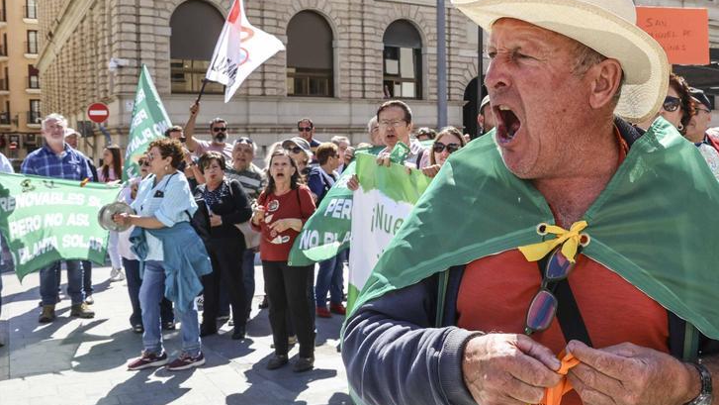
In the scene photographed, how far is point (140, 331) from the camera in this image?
7.53m

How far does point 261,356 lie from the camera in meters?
6.69

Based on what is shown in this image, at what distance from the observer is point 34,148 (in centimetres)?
6079

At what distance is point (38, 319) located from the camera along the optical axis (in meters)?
8.15

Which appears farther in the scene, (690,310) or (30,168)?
(30,168)

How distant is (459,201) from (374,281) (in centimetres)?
28

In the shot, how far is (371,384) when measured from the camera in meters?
1.56

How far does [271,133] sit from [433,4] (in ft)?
28.9

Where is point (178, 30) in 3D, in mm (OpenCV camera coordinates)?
(-6046, -5746, 24661)

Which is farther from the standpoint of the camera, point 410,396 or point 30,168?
point 30,168

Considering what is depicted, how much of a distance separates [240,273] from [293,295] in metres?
1.43

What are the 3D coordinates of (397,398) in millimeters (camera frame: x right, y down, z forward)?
(77, 399, 1497)

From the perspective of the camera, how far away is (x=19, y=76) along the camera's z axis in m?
62.1

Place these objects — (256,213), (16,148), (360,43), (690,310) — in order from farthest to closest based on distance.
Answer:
(16,148) > (360,43) > (256,213) > (690,310)

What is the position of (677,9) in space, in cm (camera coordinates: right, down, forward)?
(279, -169, 650)

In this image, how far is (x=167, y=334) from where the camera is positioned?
7.54m

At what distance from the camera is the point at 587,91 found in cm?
166

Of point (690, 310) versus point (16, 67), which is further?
point (16, 67)

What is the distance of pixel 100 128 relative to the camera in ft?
75.8

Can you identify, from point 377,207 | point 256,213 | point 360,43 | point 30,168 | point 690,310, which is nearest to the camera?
point 690,310

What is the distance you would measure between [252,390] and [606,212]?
4478 millimetres

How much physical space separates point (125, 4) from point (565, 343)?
2416cm

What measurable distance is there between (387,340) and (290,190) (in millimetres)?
5227
